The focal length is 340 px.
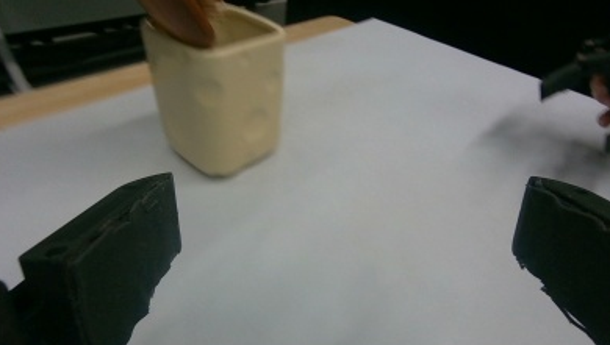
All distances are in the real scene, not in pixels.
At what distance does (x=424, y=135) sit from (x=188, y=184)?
250 mm

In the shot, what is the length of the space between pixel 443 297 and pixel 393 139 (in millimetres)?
179

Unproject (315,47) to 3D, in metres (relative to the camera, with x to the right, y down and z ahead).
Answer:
(0.016, -0.192, 0.520)

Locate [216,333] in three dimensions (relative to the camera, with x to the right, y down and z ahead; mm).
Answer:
(-50, 92, 193)

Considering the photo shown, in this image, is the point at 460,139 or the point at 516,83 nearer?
the point at 460,139

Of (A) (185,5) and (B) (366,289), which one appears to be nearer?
(A) (185,5)

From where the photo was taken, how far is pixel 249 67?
0.233 metres

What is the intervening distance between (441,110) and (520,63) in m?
0.827

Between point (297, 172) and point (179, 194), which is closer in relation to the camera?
point (179, 194)

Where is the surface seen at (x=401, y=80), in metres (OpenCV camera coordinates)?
(0.133, -0.127, 0.465)

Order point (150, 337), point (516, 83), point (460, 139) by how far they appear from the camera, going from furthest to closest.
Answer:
1. point (516, 83)
2. point (460, 139)
3. point (150, 337)

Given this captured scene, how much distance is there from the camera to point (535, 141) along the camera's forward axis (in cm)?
38.3

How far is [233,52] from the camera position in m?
0.219

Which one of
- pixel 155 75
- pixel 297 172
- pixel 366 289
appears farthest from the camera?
pixel 297 172

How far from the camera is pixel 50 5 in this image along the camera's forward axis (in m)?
1.333

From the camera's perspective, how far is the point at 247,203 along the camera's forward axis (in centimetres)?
26.9

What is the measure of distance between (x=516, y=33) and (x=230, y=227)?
1.119 meters

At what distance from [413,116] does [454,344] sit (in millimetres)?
262

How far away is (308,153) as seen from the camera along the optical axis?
32.4 centimetres

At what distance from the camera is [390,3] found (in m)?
1.275

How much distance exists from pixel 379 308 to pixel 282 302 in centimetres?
6.2

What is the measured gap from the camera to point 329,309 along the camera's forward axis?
0.687 feet

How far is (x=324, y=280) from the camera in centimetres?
22.5
